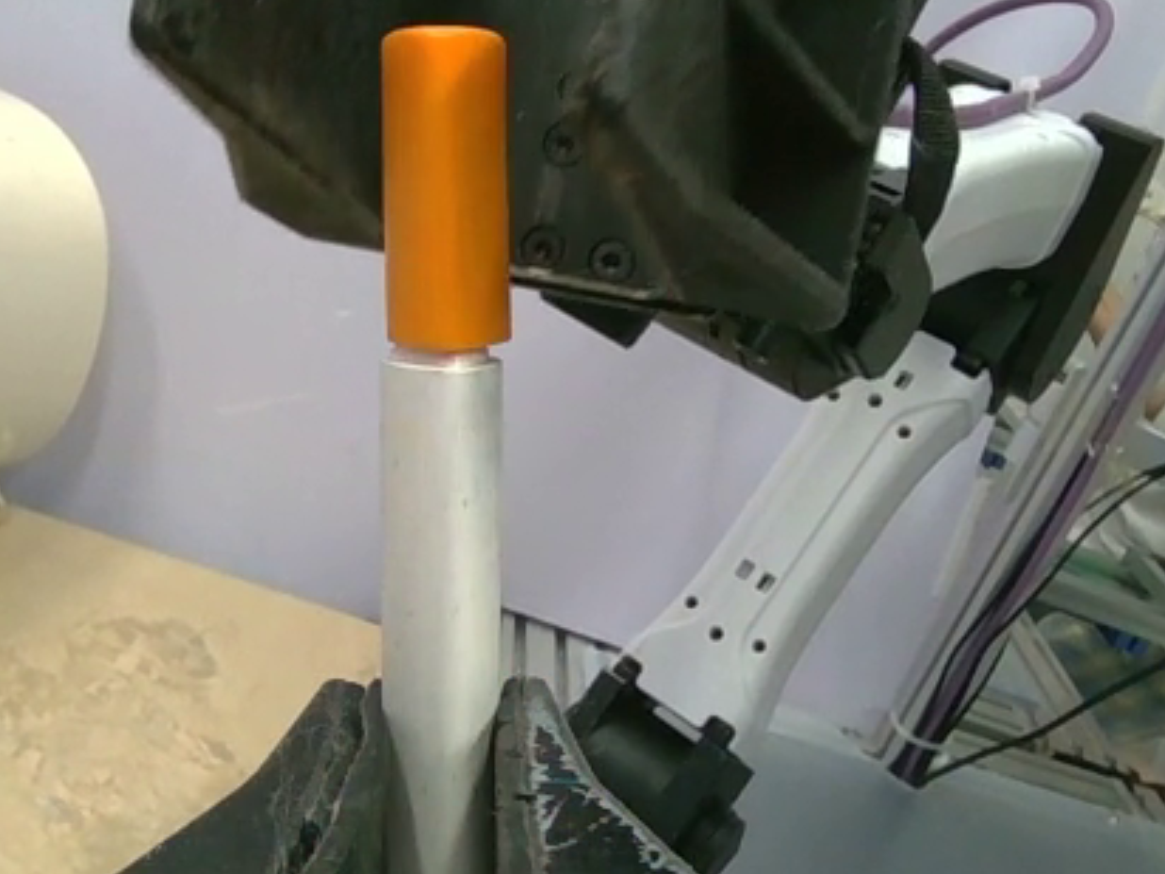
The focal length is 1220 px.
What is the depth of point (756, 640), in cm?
50.4
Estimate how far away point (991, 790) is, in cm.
86.6
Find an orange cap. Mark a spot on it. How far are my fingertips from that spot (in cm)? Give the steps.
Where the fingertips would meet: at (449, 699), depth ~ 14.8 cm
Orange cap: at (445, 63), depth ~ 11.4 cm
Forward = object depth - fingertip depth = 11.4 - 14.8 = -3.4 cm
Right of the fingertips ~ 0.1 cm
Down from the fingertips ~ -6.5 cm
Straight-line distance = sqrt(forward**2 + right**2 + down**2) = sqrt((-3.4)**2 + 0.1**2 + (-6.5)**2) = 7.3 cm
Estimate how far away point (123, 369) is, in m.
0.797
